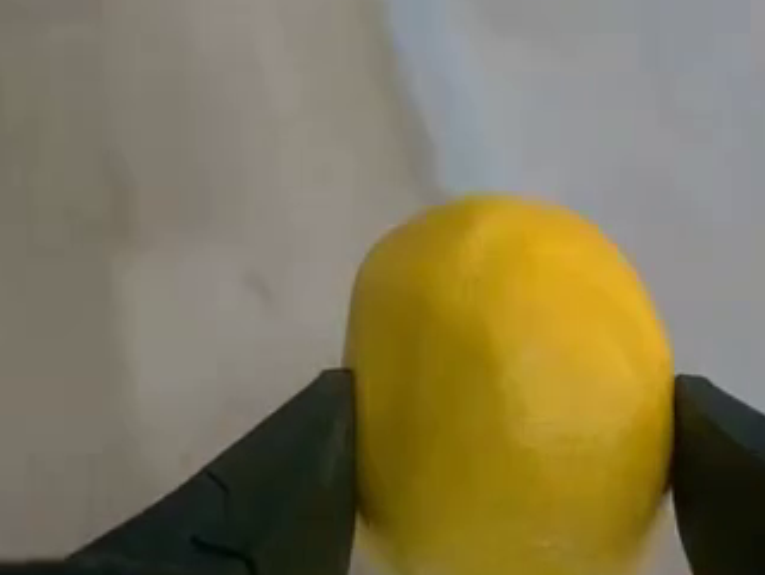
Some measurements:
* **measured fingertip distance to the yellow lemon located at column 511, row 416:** 0.7 inches
